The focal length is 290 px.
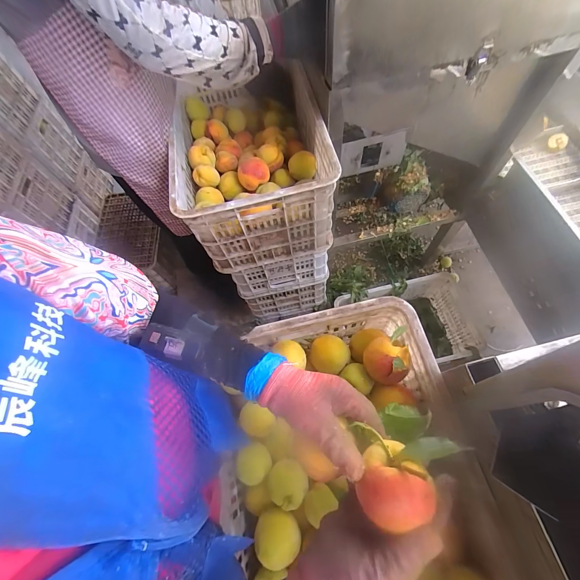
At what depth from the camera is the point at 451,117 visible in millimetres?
778

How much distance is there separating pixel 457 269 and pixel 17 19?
1762 millimetres

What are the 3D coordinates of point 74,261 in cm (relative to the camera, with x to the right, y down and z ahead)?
(-17.6, -2.4, 23.5)

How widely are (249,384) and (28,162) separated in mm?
1543

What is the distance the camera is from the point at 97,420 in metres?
0.188

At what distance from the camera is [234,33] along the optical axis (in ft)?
1.677

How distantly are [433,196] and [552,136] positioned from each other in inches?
22.38

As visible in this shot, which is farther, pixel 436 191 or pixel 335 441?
pixel 436 191

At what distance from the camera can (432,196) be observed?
1.169 meters

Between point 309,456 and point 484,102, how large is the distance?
3.079 ft

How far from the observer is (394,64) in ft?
1.842

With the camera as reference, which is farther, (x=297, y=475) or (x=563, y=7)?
(x=563, y=7)

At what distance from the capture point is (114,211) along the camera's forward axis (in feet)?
5.223

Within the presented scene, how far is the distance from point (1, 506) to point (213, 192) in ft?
2.158

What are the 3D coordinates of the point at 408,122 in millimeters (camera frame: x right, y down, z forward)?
(308, -435, 750)

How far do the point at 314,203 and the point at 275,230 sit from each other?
116 mm

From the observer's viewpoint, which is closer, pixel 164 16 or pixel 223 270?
pixel 164 16

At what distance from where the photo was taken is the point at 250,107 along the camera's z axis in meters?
0.891

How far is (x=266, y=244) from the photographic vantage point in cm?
74.1

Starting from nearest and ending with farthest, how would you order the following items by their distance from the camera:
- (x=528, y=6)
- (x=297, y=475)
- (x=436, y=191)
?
(x=297, y=475) → (x=528, y=6) → (x=436, y=191)

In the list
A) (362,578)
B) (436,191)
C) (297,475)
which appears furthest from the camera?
(436,191)

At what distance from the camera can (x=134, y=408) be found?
22.0 cm

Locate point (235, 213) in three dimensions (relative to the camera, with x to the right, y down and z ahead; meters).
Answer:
(-0.114, -0.159, 0.602)
